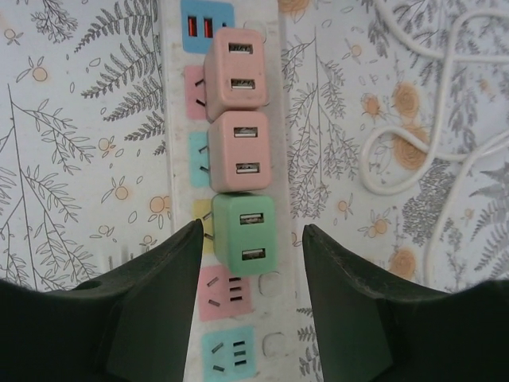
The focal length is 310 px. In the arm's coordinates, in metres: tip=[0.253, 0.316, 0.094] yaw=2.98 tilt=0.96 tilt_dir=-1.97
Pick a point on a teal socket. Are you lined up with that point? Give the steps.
Teal socket: at (244, 216)
Where the gripper would land if lowered vertically: (248, 228)
Offset right in the image ≈ -0.001 m
Offset up in the image ≈ 0.006 m
Image right, in the arm's axes = (cos(yaw), sin(yaw)) = (cos(2.98), sin(2.98)) = (-0.987, 0.161)
Image up, in the arm's axes = (-sin(yaw), cos(yaw)) = (-0.161, -0.987)
Move = offset right × image right + offset up × image up = -0.001 × (-0.987, 0.161) + 0.006 × (-0.161, -0.987) = (0.000, -0.006) m
Target = tip + move = (0.253, 0.316) + (0.000, -0.006) = (0.253, 0.310) m
Length of the move = √(0.000² + (-0.006)²) = 0.006 m
Lined up (within 0.02 m)? 0.006 < 0.02, so yes
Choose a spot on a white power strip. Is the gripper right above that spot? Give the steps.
White power strip: at (271, 318)
Where the gripper would land if lowered vertically: (248, 228)
Offset right in the image ≈ 0.031 m
Offset up in the image ≈ -0.064 m
Image right, in the arm's axes = (cos(yaw), sin(yaw)) = (cos(2.98), sin(2.98)) = (-0.987, 0.161)
Image up, in the arm's axes = (-sin(yaw), cos(yaw)) = (-0.161, -0.987)
Move = offset right × image right + offset up × image up = 0.031 × (-0.987, 0.161) + (-0.064) × (-0.161, -0.987) = (-0.020, 0.068) m
Target = tip + move = (0.253, 0.316) + (-0.020, 0.068) = (0.233, 0.384) m
Length of the move = √((-0.020)² + 0.068²) = 0.071 m
Lined up (within 0.02 m)? 0.071 ≥ 0.02, so no
